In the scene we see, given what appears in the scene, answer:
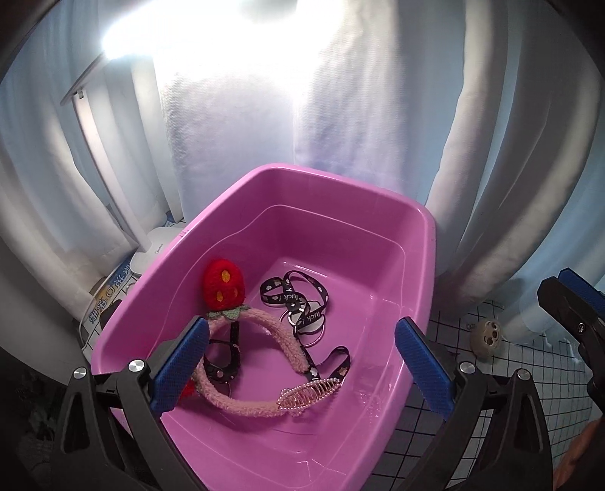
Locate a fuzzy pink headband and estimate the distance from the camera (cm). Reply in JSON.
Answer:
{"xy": [247, 408], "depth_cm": 23.6}

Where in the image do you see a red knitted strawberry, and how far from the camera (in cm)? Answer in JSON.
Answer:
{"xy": [223, 283], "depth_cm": 26.5}

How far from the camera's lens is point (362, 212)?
300mm

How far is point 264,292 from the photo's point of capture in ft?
1.270

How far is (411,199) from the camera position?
0.260 m

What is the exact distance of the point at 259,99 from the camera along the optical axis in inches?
10.99

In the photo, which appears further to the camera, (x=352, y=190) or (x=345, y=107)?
(x=352, y=190)

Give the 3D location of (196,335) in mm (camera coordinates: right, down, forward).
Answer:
(-46, 36, 90)

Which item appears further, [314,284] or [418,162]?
[314,284]

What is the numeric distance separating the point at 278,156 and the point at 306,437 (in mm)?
428

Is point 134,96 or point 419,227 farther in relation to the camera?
point 134,96

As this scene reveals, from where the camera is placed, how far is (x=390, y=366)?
15.6cm

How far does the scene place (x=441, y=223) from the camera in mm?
250

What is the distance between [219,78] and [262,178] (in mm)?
157

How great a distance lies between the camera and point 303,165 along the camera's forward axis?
1.052 feet

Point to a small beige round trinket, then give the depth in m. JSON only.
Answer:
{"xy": [487, 337], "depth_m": 0.277}

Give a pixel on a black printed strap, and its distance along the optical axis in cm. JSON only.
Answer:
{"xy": [293, 298], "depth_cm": 37.0}

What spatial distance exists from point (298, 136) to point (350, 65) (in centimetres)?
12.9

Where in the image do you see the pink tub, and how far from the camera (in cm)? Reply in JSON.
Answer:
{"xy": [261, 189], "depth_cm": 31.8}

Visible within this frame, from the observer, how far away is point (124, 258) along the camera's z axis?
434 mm

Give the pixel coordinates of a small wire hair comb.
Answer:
[307,393]

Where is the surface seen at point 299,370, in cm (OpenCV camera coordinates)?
(-0.3, 16.2, 29.3)

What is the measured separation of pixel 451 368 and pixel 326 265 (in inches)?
13.21
